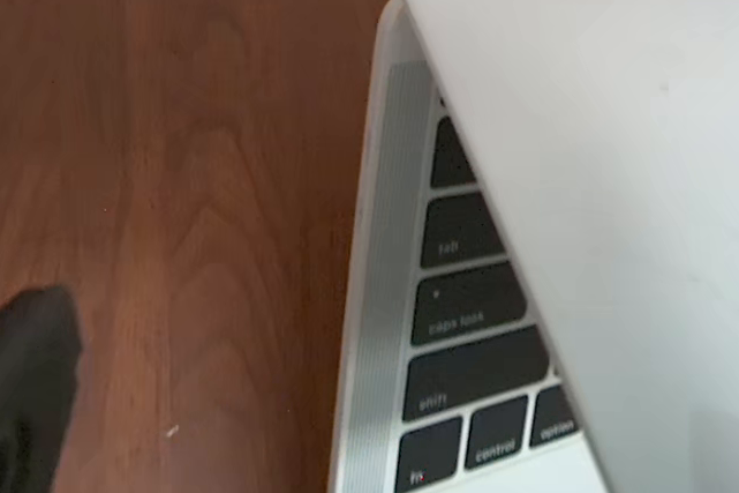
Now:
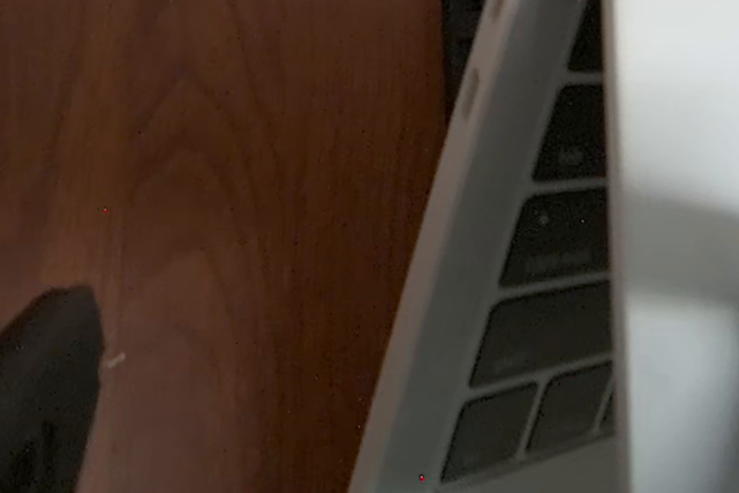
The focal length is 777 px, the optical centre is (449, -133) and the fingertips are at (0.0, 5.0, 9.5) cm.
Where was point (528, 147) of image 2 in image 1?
[412, 242]
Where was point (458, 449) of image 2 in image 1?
[404, 471]
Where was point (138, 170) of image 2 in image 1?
[177, 283]
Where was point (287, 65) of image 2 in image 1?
[287, 184]
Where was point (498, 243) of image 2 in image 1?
[404, 313]
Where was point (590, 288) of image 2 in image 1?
[493, 339]
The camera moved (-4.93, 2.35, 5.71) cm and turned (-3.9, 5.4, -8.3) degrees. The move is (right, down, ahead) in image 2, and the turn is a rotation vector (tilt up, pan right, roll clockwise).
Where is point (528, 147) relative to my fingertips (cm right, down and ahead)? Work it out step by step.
Match in image 1: (412, 242)
Lens distortion: small
Without the rotation = (412, 242) rotated by (3.9, -5.4, 8.3) degrees = (291, 169)
Disparity in x = 291 - 528 = -237 px
Pixels from centre = 291 - 449 = -158 px
Depth = (focal length * move right - pixels from centre * move ahead) / disparity = (777 * (-4.93) - (-158) * 5.71) / (-237) = (-3830.61 - (-902.18)) / (-237) = -2928.43 / (-237) = 12.4 cm
Right of the camera: about 1.3 cm
Down from the camera: about 4.2 cm
Offset = (right, down, depth) - fingertips = (1.3, 4.2, 12.4) - (0.0, 5.0, 9.5) = (1.3, -0.8, 2.9) cm
Between the fingers? no
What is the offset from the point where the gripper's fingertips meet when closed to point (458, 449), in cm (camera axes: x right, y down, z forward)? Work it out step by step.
Match in image 1: (404, 471)
Lens distortion: small
Without the rotation = (404, 471) rotated by (3.9, -5.4, 8.3) degrees = (254, 381)
Disparity in x = 254 - 458 = -204 px
Pixels from centre = 254 - 449 = -195 px
Depth = (focal length * move right - pixels from centre * move ahead) / disparity = (777 * (-4.93) - (-195) * 5.71) / (-204) = (-3830.61 - (-1113.45)) / (-204) = -2717.16 / (-204) = 13.3 cm
Right of the camera: about 0.2 cm
Down from the camera: about 9.3 cm
Offset = (right, down, depth) - fingertips = (0.2, 9.3, 13.3) - (0.0, 5.0, 9.5) = (0.2, 4.3, 3.8) cm
Between the fingers? no
